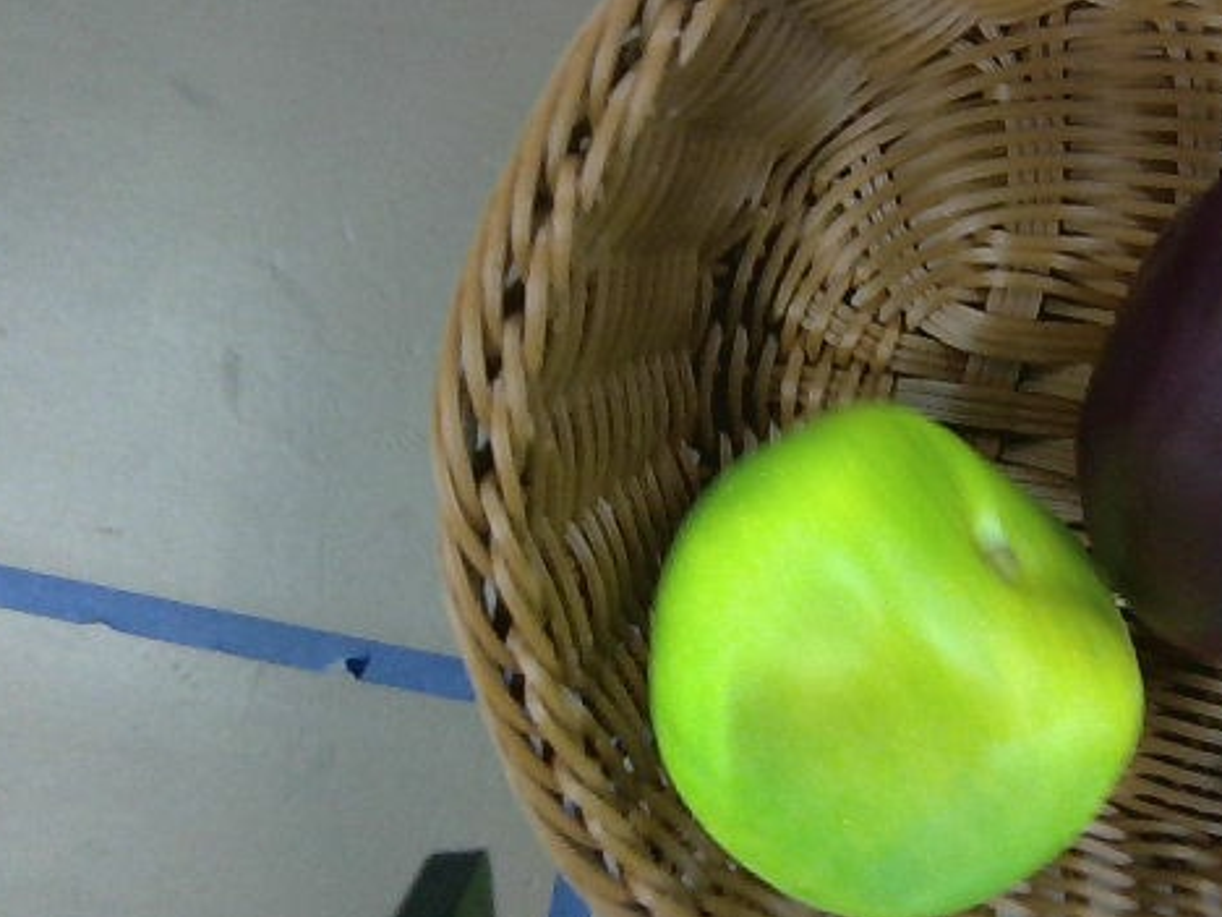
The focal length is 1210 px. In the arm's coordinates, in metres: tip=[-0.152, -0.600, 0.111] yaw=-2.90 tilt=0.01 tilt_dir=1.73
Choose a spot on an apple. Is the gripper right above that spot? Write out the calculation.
Apple: pixel (896, 683)
Going straight down, the gripper lands at: (840, 772)
Gap right in the image ≈ 0.009 m
Gap up in the image ≈ 0.015 m
Image right, in the arm's axes = (cos(yaw), sin(yaw)) = (cos(-2.90), sin(-2.90)) = (-0.971, -0.239)
Image up, in the arm's axes = (-sin(yaw), cos(yaw)) = (0.239, -0.971)
Move = gap right * image right + gap up * image up = 0.009 * (-0.971, -0.239) + 0.015 * (0.239, -0.971) = (-0.005, -0.017) m
Target = tip + move = (-0.152, -0.600) + (-0.005, -0.017) = (-0.157, -0.617) m
Distance to move = sqrt((-0.005)^2 + (-0.017)^2) = 0.018 m
Lined up (within 0.02 m)? 0.018 < 0.02, so yes
